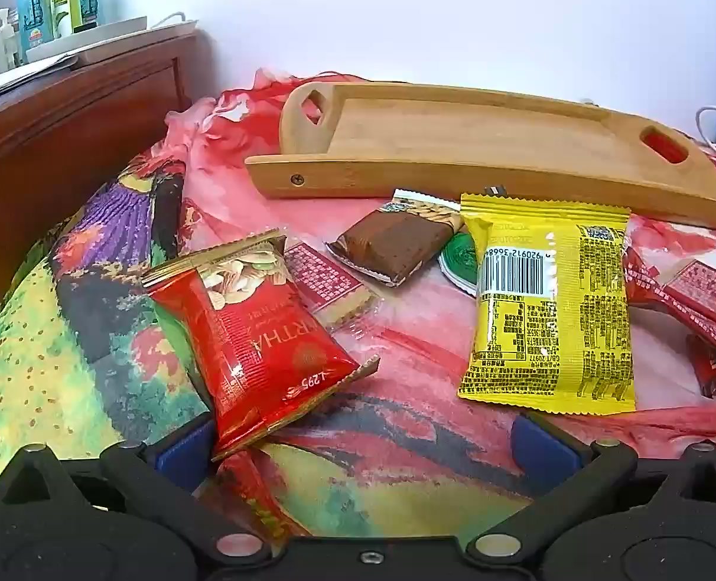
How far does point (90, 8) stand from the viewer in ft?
1.609

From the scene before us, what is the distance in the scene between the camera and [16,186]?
26.5 centimetres

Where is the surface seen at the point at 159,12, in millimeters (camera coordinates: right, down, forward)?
(-333, -467, 576)

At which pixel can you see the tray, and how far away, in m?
(492, 133), 0.361 m

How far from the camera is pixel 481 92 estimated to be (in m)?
0.437

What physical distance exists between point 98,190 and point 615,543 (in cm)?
47.3

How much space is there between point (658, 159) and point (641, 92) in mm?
411

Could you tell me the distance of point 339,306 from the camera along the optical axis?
187mm

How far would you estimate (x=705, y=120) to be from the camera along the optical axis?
23.34 inches

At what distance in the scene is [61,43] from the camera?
0.348 m

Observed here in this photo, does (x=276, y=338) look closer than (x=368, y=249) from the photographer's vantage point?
Yes

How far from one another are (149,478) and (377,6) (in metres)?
0.692

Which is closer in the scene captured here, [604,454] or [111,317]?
[604,454]

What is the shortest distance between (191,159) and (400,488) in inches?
12.29

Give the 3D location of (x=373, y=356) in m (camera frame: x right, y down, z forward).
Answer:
(0.006, 0.026, 0.170)

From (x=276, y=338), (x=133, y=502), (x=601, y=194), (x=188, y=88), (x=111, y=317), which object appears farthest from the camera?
(x=188, y=88)

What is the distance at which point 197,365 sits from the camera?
15.3cm

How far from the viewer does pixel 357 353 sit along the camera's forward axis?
172 millimetres
